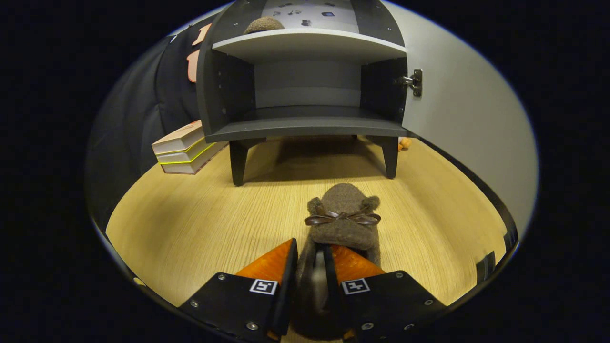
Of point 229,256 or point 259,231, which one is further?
point 259,231

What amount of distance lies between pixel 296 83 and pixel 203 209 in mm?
428

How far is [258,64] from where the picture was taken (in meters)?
0.314

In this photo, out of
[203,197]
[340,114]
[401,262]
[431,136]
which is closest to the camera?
[401,262]

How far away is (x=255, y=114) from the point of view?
0.990ft

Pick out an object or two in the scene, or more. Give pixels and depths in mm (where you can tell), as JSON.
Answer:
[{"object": "brown shoe", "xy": [343, 219]}, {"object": "cabinet door", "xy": [467, 119]}, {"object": "wooden floor", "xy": [190, 224], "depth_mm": 182}, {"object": "shoe cabinet", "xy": [305, 71], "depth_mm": 348}]

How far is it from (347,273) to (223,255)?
152mm

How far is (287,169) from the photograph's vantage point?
0.326 meters

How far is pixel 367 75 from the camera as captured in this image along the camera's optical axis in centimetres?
32.4

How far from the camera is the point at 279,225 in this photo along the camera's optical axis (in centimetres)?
19.9

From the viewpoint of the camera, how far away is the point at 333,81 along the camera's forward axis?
1.231 feet

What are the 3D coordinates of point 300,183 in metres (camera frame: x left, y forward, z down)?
(0.015, 0.285, 0.011)

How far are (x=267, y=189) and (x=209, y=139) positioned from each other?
0.138 meters

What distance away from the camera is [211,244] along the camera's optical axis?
0.159m

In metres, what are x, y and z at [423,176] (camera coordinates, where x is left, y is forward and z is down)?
(-0.285, 0.312, -0.005)

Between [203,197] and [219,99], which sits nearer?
[219,99]

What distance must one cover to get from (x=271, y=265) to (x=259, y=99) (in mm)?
464

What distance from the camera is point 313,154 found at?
394 millimetres
